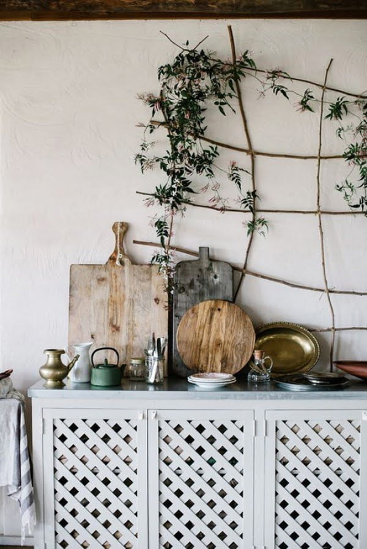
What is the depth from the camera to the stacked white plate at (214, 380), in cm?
266.0
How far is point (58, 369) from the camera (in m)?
2.680
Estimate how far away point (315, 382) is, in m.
2.660
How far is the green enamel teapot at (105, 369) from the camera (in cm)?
268.6
